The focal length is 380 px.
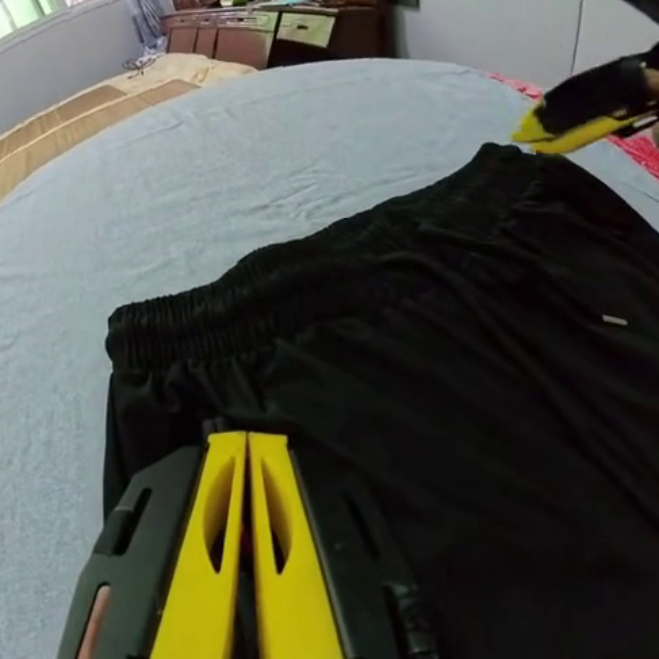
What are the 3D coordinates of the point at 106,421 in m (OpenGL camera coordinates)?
(-0.107, -0.040, -0.160)

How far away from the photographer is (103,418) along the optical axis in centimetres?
17.1

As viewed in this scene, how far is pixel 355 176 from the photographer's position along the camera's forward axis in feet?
1.01

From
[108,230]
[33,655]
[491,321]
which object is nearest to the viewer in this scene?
[33,655]

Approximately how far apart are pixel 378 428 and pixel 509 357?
77 millimetres

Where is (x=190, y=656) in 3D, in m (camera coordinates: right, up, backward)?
(-0.022, -0.055, -0.046)

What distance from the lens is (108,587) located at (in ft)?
0.18

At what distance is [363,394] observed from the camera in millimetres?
180

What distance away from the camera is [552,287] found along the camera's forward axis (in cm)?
20.7

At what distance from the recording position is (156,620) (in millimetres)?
51

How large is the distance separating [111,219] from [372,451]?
0.28 meters

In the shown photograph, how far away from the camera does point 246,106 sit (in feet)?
1.45

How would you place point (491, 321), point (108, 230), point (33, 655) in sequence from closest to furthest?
point (33, 655) < point (491, 321) < point (108, 230)

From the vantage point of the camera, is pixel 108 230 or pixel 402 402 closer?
pixel 402 402

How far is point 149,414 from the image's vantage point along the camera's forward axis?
0.16 meters

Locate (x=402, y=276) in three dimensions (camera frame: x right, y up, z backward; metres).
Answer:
(0.040, 0.029, -0.213)

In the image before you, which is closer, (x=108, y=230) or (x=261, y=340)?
(x=261, y=340)

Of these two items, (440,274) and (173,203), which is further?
(173,203)

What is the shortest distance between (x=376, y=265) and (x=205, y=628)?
0.626 feet

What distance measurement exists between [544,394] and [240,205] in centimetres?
23.5

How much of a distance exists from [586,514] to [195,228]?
11.37 inches

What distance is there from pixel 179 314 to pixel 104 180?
26.4 centimetres

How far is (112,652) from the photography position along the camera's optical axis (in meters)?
0.04
